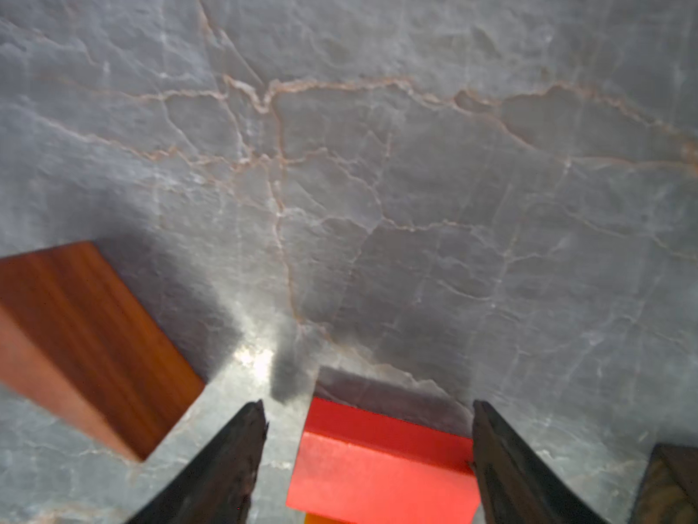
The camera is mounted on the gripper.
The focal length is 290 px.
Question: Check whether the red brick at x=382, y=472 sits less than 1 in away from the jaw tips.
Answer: yes

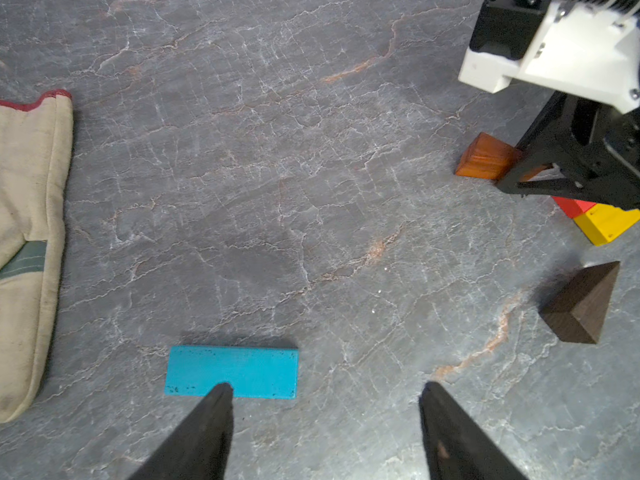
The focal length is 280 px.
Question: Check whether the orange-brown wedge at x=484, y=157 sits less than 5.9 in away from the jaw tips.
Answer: no

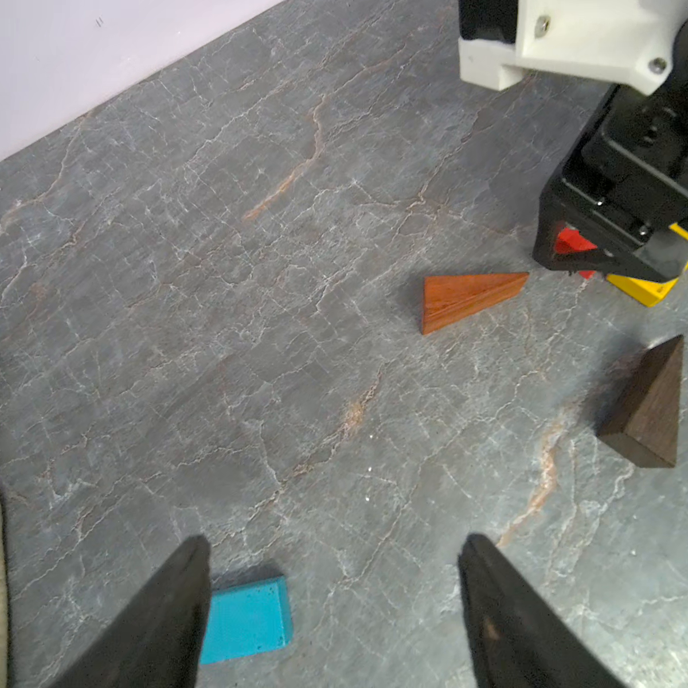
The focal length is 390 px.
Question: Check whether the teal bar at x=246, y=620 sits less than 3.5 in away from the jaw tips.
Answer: no

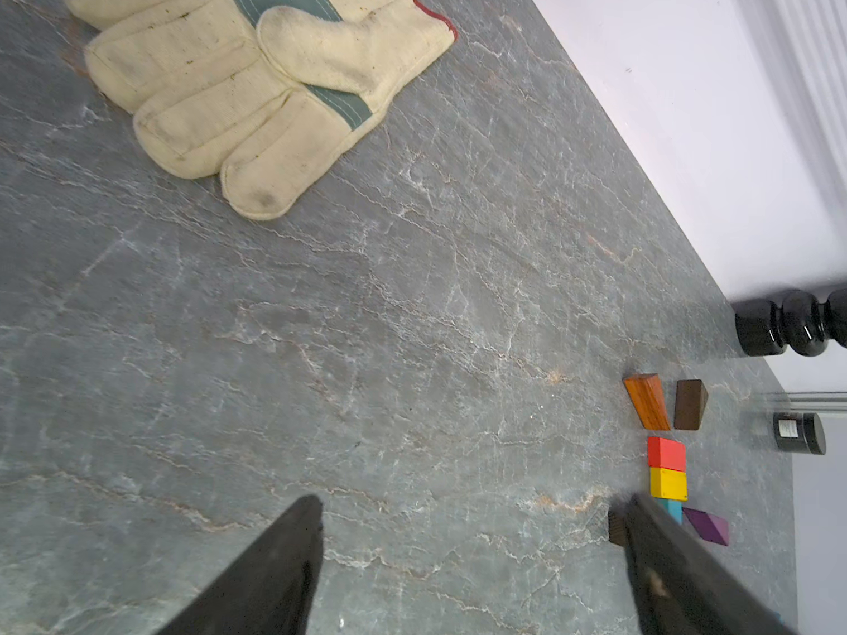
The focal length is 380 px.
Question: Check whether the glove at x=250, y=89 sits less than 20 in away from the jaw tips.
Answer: yes

